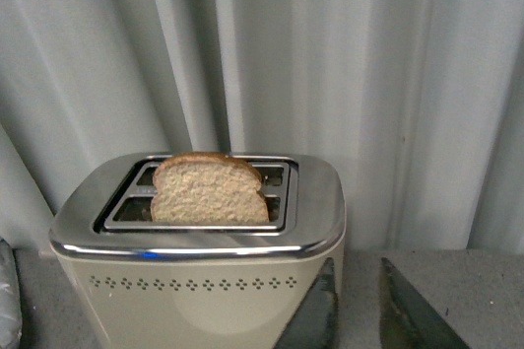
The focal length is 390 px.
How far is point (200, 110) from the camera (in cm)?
46.4
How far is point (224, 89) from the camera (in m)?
0.49
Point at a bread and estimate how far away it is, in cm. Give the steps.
Pixel: (209, 191)
Edges: (154, 187), (261, 190)
Span in pixels = √((261 - 154)² + (190 - 187)²) = 107 px
Actual span ≈ 9.2 cm
Distance = focal length · actual span / span in pixels = 390 · 9.2 / 107 = 33.5 cm
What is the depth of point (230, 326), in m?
0.35
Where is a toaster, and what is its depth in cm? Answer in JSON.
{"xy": [196, 264], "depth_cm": 30.3}
